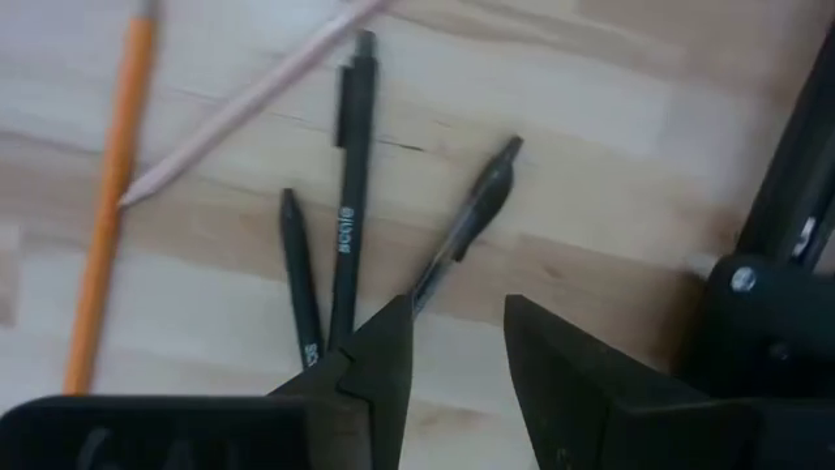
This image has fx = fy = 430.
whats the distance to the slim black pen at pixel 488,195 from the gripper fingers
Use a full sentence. Right now, the slim black pen at pixel 488,195 is 3.0 in from the gripper tips.
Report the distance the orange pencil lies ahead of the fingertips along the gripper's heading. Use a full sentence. The approach depth from the fingertips to the orange pencil is about 2.6 in.
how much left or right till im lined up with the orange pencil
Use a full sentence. The left/right displacement of the orange pencil relative to the tool tip is 4.4 in to the left.
